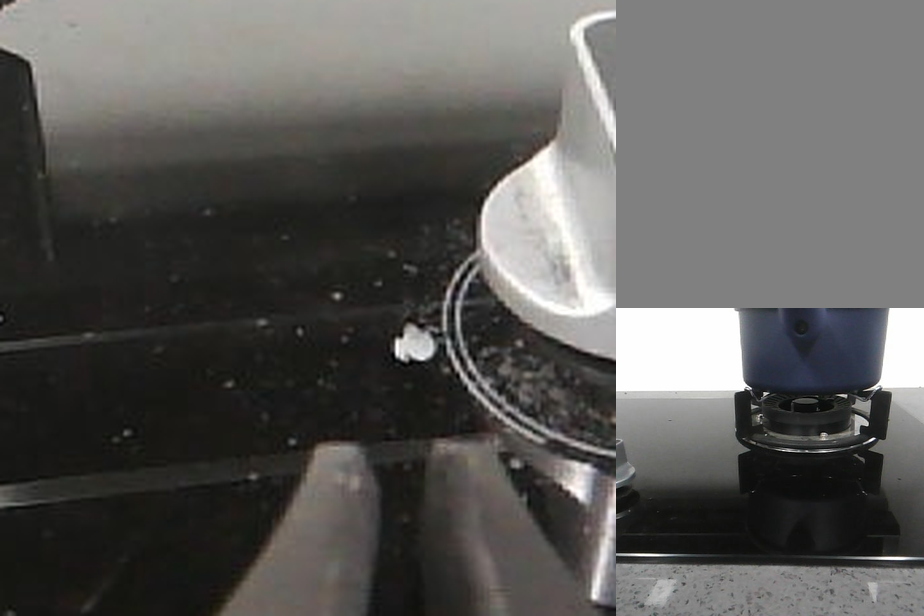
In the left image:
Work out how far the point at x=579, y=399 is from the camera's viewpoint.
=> Somewhere near 18 centimeters.
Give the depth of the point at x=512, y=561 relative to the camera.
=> That's 8 centimeters.
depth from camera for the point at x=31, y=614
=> Maybe 16 centimeters.
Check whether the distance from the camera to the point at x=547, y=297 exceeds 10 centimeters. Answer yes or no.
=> Yes.
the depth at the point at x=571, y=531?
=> About 16 centimeters from the camera.
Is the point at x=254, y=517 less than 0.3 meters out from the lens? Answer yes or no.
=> Yes.
